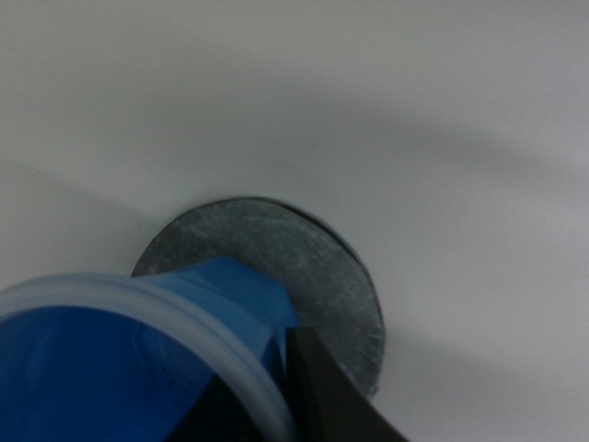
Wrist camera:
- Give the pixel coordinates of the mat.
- (295, 265)
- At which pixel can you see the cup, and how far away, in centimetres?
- (100, 361), 15.8 cm
